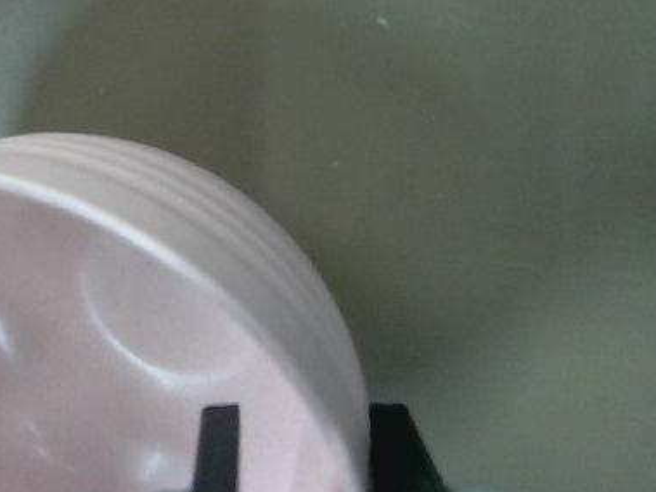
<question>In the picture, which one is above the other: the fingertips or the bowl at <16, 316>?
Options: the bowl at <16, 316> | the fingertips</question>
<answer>the bowl at <16, 316></answer>
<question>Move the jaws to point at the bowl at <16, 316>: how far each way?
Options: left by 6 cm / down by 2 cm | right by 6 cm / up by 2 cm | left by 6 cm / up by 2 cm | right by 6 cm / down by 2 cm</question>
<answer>left by 6 cm / up by 2 cm</answer>
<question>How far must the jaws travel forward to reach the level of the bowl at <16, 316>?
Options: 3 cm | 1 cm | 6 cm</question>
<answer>3 cm</answer>
